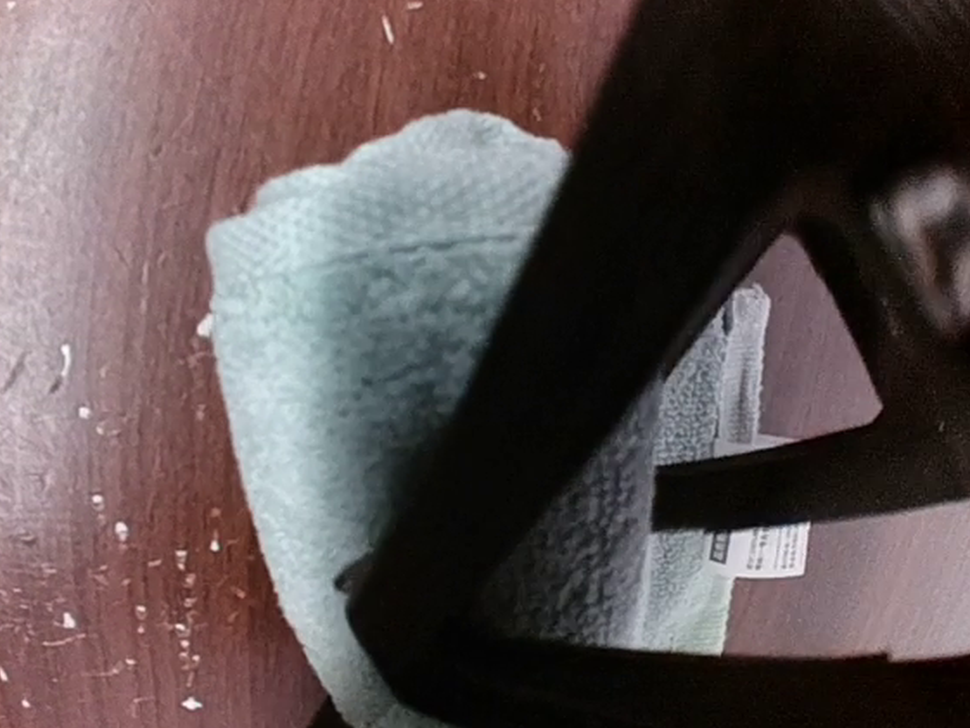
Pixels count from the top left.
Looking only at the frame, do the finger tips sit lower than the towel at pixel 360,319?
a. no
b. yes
b.
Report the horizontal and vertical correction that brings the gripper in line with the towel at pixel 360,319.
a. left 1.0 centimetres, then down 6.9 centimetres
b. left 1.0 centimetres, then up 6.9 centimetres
b.
